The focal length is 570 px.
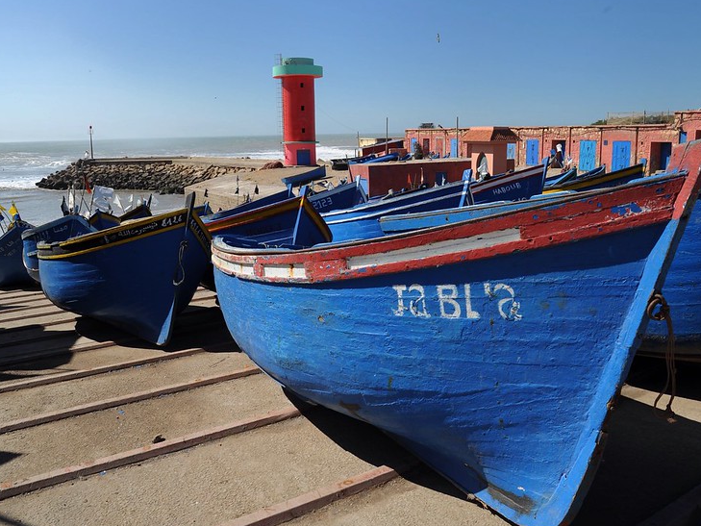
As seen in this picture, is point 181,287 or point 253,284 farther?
point 181,287

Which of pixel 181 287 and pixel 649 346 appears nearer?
pixel 649 346

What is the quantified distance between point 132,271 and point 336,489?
4.70 m

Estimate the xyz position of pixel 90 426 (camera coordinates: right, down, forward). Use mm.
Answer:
(-2506, 1577, 5487)

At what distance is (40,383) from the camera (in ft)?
21.6

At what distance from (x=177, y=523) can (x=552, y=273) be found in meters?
2.99

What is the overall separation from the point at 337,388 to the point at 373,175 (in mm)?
15755

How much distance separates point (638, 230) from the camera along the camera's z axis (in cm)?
294

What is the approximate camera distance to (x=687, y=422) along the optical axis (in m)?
5.14

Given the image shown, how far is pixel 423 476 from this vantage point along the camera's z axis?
4.46m

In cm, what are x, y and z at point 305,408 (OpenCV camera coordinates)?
(-44, 142, 560)

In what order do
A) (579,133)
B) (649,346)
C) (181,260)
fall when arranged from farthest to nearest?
(579,133) → (181,260) → (649,346)

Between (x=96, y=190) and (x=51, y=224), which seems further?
(x=96, y=190)

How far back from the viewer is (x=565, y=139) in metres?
27.2

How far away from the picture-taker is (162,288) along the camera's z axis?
7.66 m

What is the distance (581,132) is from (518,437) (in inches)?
1021

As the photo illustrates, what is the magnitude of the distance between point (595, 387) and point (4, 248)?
13.3 metres

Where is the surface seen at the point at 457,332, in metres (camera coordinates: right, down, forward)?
(0.64, 0.42, 3.44)

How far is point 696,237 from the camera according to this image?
502cm

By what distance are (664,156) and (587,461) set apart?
22.8m

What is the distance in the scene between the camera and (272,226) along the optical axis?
7670 mm

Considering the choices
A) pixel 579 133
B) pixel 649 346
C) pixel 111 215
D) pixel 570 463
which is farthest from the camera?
pixel 579 133

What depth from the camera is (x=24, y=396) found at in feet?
20.7
